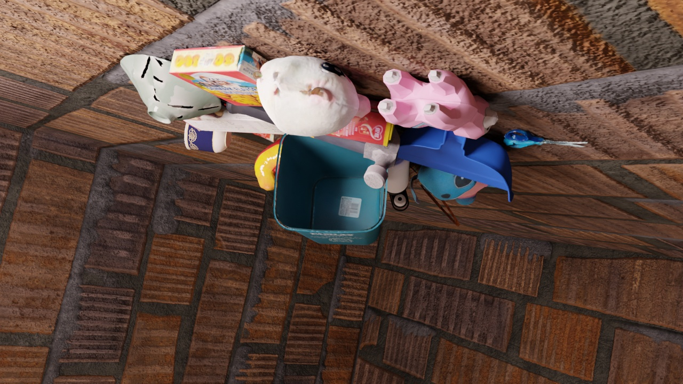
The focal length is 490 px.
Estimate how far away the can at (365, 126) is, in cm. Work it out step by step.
Endpoints: (329, 134), (388, 144)
Physical span: about 9.4 cm
Span in pixels = sqrt((388 - 329)^2 + (144 - 134)^2) = 60 px
Depth = focal length * physical span / span in pixels = 490 * 9.4 / 60 = 76.8 cm
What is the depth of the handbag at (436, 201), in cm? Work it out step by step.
Endpoints: (410, 178), (459, 225)
Physical span: about 15.8 cm
Span in pixels = sqrt((459 - 410)^2 + (225 - 178)^2) = 68 px
Depth = focal length * physical span / span in pixels = 490 * 15.8 / 68 = 113.9 cm
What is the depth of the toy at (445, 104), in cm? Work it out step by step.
Endpoints: (379, 101), (496, 121)
Physical span: about 15.4 cm
Span in pixels = sqrt((496 - 379)^2 + (121 - 101)^2) = 119 px
Depth = focal length * physical span / span in pixels = 490 * 15.4 / 119 = 63.4 cm
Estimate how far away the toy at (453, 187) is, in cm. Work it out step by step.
Endpoints: (410, 181), (475, 198)
Physical span: about 13.8 cm
Span in pixels = sqrt((475 - 410)^2 + (198 - 181)^2) = 67 px
Depth = focal length * physical span / span in pixels = 490 * 13.8 / 67 = 100.9 cm
